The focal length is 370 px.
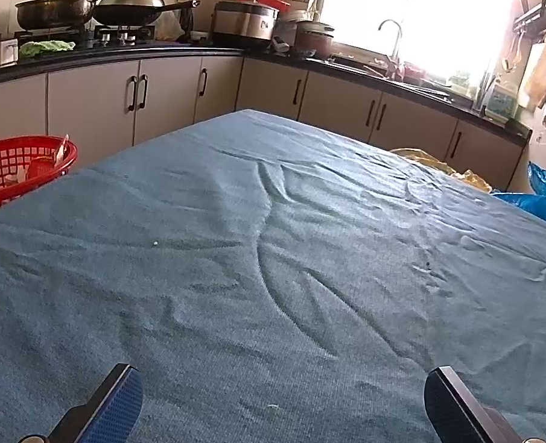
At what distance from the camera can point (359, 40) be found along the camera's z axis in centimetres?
208.1

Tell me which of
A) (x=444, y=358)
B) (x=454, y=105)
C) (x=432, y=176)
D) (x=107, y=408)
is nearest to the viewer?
(x=107, y=408)

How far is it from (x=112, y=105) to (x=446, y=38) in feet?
6.065

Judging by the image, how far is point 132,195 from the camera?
338 millimetres

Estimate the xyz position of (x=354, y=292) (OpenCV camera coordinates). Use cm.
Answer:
(6.3, 5.4, 27.7)

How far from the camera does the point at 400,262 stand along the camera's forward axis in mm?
331

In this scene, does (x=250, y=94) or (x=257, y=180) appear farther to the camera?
(x=250, y=94)

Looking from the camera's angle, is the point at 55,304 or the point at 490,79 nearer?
the point at 55,304

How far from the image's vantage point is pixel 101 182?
0.346 meters

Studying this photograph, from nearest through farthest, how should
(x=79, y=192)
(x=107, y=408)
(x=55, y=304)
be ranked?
(x=107, y=408) → (x=55, y=304) → (x=79, y=192)

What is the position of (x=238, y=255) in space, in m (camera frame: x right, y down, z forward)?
(-0.027, 0.027, 0.289)

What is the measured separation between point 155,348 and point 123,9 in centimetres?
148.6

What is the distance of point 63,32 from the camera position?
104.4cm

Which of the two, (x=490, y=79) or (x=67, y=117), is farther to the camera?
(x=490, y=79)

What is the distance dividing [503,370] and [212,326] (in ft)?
0.712

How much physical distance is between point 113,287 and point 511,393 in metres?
0.290

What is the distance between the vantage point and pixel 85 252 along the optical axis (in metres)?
0.252

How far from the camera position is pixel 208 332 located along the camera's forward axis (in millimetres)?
212

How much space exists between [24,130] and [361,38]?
1.952m

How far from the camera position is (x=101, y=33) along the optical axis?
1139 mm

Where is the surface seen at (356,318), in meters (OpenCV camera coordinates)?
(0.059, 0.068, 0.250)

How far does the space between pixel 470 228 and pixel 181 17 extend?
6.141 feet

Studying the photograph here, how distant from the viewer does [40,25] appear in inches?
36.79
